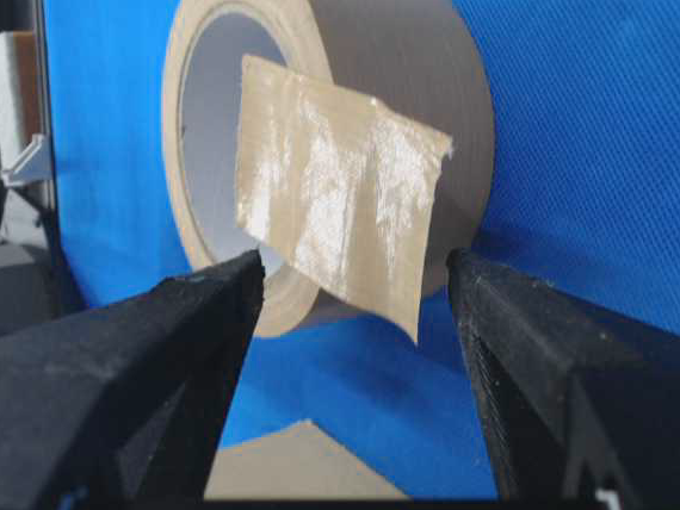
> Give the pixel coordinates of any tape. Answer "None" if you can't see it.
(339,206)
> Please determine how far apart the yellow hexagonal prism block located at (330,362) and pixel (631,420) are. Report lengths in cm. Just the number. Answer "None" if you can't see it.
None
